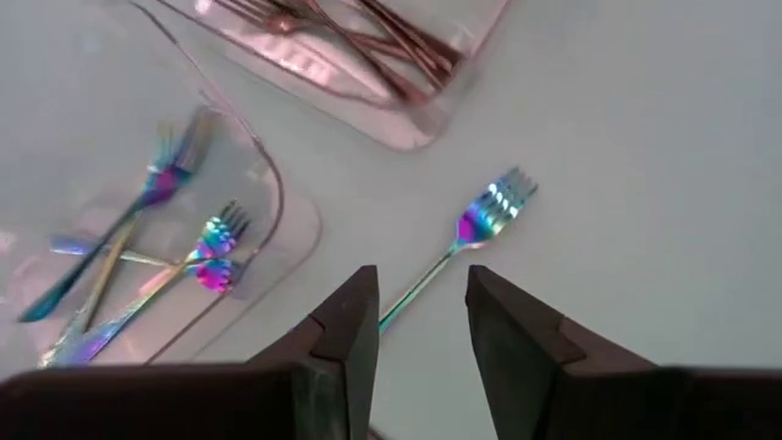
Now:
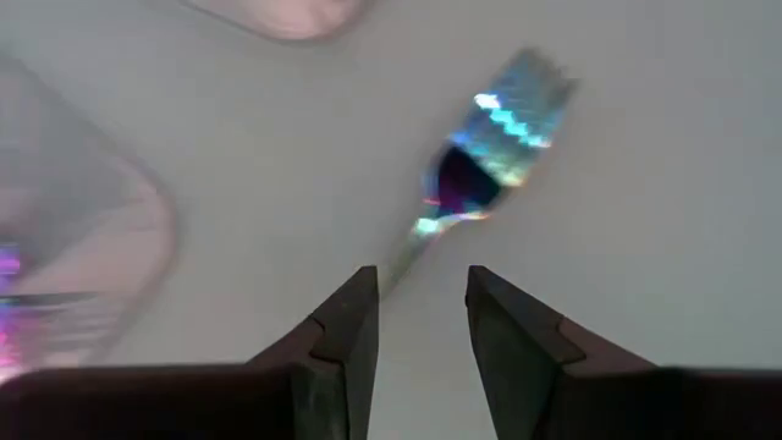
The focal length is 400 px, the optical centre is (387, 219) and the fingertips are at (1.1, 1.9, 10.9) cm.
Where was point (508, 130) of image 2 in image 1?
[499, 202]
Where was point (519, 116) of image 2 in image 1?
[506, 196]
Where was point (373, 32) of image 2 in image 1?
[439, 151]
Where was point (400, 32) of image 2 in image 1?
[453, 153]
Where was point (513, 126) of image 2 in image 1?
[502, 201]
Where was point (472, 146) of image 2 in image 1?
[479, 209]
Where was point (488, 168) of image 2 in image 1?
[485, 223]
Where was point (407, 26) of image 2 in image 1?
[457, 150]
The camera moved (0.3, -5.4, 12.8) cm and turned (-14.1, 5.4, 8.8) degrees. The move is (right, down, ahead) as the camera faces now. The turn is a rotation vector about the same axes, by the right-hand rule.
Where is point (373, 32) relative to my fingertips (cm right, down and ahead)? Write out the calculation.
In image 1: (439, 151)
Lens distortion: small
Corrected for the turn = (439, 151) rotated by (14.1, -5.4, -8.8) degrees = (384, 39)
Parallax in x = 384 - 373 = 11 px
Pixels from centre = 384 - 387 = -3 px
Depth = (focal length · move right - pixels from centre · move ahead) / parallax = (400 · 0.3 - (-3) · 12.8) / 11 = (120 - (-38.4)) / 11 = 158.4 / 11 = 14.4 cm
Right of the camera = (x - centre x) · depth / focal length = (373 - 387) · 14.4 / 400 = -0.5 cm
Down from the camera = (y - centre y) · depth / focal length = (32 - 219) · 14.4 / 400 = -6.7 cm
Offset = (right, down, depth) - fingertips = (-0.5, -6.7, 14.4) - (1.1, 1.9, 10.9) = (-1.6, -8.6, 3.5) cm
Between the fingers? no
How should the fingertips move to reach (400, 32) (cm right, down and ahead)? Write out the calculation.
In image 1: (453, 153)
Lens distortion: small
Corrected for the turn = (453, 153) rotated by (14.1, -5.4, -8.8) degrees = (399, 40)
Parallax in y = 40 - 32 = 8 px, too small to triangulate
Depth by eye ≈ 14.6 cm
Right of the camera = (x - centre x) · depth / focal length = (400 - 387) · 14.6 / 400 = 0.5 cm
Down from the camera = (y - centre y) · depth / focal length = (32 - 219) · 14.6 / 400 = -6.8 cm
Offset = (right, down, depth) - fingertips = (0.5, -6.8, 14.6) - (1.1, 1.9, 10.9) = (-0.6, -8.7, 3.7) cm
Between the fingers? no
